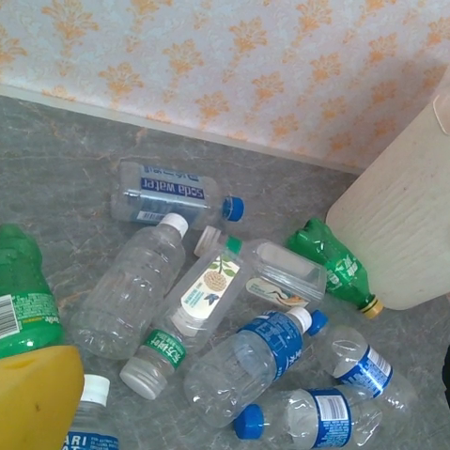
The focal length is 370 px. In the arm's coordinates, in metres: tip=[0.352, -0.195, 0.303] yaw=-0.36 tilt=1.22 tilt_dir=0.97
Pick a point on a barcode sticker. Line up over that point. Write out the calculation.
Barcode sticker: pixel (0, 309)
Spot straight below the gripper: below the image
Error right in the image: about -0.085 m
Error up in the image: about 0.093 m
Image right, in the arm's axes = (cos(yaw), sin(yaw)) = (cos(-0.36), sin(-0.36)) = (0.936, -0.352)
Image up, in the arm's axes = (-sin(yaw), cos(yaw)) = (0.352, 0.936)
Move = error right * image right + error up * image up = -0.085 * (0.936, -0.352) + 0.093 * (0.352, 0.936) = (-0.047, 0.117) m
Goal = tip + move = (0.352, -0.195) + (-0.047, 0.117) = (0.305, -0.078) m
Distance to move = sqrt((-0.047)^2 + 0.117^2) = 0.126 m
Lined up before the move (within 0.02 m)? 0.126 >= 0.02, so no
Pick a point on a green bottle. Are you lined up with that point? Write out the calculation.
Green bottle: pixel (313, 241)
Spot straight below the gripper: below the image
Error right in the image: about 0.225 m
Error up in the image: about 0.278 m
Image right, in the arm's axes = (cos(yaw), sin(yaw)) = (cos(-0.36), sin(-0.36)) = (0.936, -0.352)
Image up, in the arm's axes = (-sin(yaw), cos(yaw)) = (0.352, 0.936)
Move = error right * image right + error up * image up = 0.225 * (0.936, -0.352) + 0.278 * (0.352, 0.936) = (0.308, 0.181) m
Goal = tip + move = (0.352, -0.195) + (0.308, 0.181) = (0.660, -0.014) m
Distance to move = sqrt(0.308^2 + 0.181^2) = 0.357 m
Lined up (within 0.02 m)? 0.357 >= 0.02, so no
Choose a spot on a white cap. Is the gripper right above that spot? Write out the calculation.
White cap: pixel (96, 389)
Spot straight below the gripper: below the image
Error right in the image: about -0.003 m
Error up in the image: about 0.053 m
Image right, in the arm's axes = (cos(yaw), sin(yaw)) = (cos(-0.36), sin(-0.36)) = (0.936, -0.352)
Image up, in the arm's axes = (-sin(yaw), cos(yaw)) = (0.352, 0.936)
Move = error right * image right + error up * image up = -0.003 * (0.936, -0.352) + 0.053 * (0.352, 0.936) = (0.016, 0.051) m
Goal = tip + move = (0.352, -0.195) + (0.016, 0.051) = (0.368, -0.144) m
Distance to move = sqrt(0.016^2 + 0.051^2) = 0.053 m
Lined up (within 0.02 m)? 0.053 >= 0.02, so no
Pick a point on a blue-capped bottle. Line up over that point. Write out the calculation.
Blue-capped bottle: pixel (148, 193)
Spot straight below the gripper: below the image
Error right in the image: about -0.004 m
Error up in the image: about 0.255 m
Image right, in the arm's axes = (cos(yaw), sin(yaw)) = (cos(-0.36), sin(-0.36)) = (0.936, -0.352)
Image up, in the arm's axes = (-sin(yaw), cos(yaw)) = (0.352, 0.936)
Move = error right * image right + error up * image up = -0.004 * (0.936, -0.352) + 0.255 * (0.352, 0.936) = (0.086, 0.240) m
Goal = tip + move = (0.352, -0.195) + (0.086, 0.240) = (0.438, 0.045) m
Distance to move = sqrt(0.086^2 + 0.240^2) = 0.255 m
Lined up before the move (within 0.02 m)? 0.255 >= 0.02, so no
